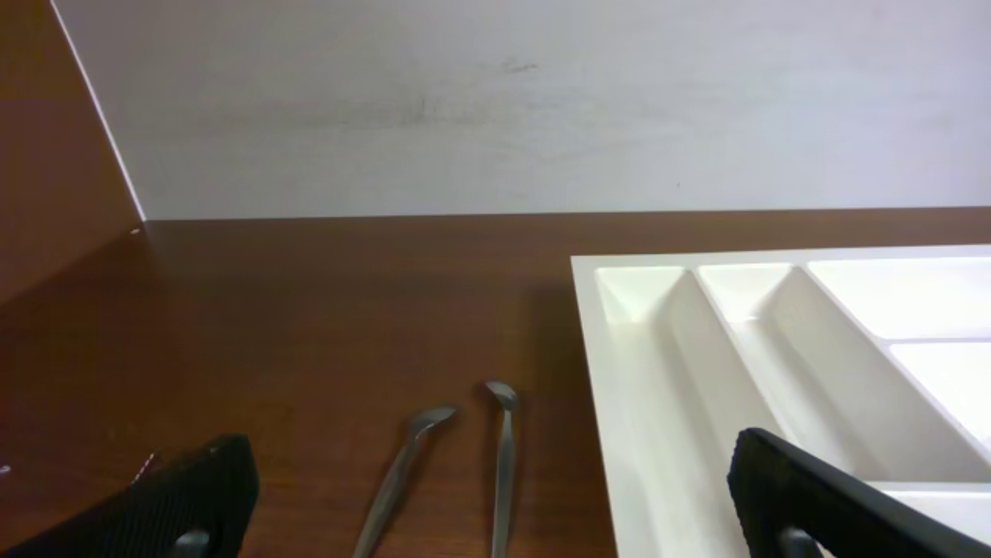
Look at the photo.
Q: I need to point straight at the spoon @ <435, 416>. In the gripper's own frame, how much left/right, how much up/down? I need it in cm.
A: Aligning the claw with the spoon @ <435, 416> in the gripper's own frame takes 4.1 centimeters left and 15.8 centimeters down.
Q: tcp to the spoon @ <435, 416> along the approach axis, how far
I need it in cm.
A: In the gripper's forward direction, the gap from the tips to the spoon @ <435, 416> measures 19.2 centimeters.
